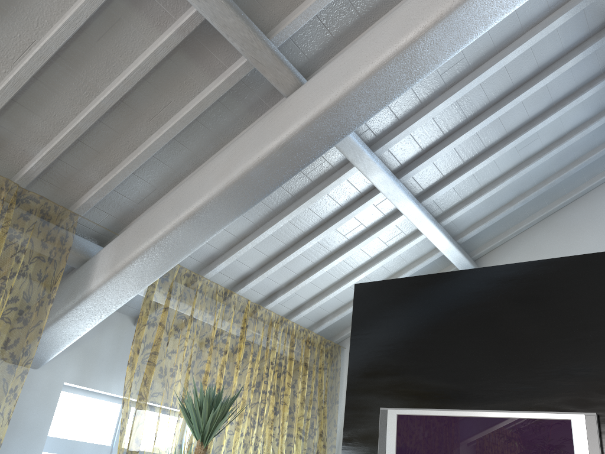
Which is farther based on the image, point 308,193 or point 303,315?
point 303,315

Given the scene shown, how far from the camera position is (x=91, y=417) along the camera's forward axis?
454 cm

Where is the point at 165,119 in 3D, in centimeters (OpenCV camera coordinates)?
(-89, -70, 341)

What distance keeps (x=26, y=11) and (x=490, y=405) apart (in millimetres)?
3479

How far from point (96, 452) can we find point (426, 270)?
359 centimetres

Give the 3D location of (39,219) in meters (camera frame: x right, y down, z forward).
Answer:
(-4.39, -0.13, 8.76)

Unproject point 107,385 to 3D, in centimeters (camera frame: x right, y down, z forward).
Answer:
(-169, 137, 454)

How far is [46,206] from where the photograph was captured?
8.87 meters

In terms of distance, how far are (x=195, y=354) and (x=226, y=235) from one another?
6720mm

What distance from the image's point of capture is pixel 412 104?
3.85 metres

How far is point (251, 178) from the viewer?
3.19 metres

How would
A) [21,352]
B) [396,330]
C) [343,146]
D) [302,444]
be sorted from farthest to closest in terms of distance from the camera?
[302,444], [21,352], [396,330], [343,146]

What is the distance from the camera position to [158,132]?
135 inches

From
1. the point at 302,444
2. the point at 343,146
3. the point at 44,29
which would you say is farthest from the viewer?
the point at 302,444

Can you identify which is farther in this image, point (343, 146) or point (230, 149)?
point (343, 146)

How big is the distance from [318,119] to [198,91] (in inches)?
33.5

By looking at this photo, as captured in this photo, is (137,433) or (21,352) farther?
(137,433)

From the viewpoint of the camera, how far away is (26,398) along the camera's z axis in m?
3.97

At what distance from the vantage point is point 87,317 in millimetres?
3769

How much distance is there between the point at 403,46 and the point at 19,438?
12.5 feet

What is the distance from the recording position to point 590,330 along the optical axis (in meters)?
3.13

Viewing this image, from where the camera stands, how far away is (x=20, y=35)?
2806 mm

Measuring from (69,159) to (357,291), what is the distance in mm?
2338
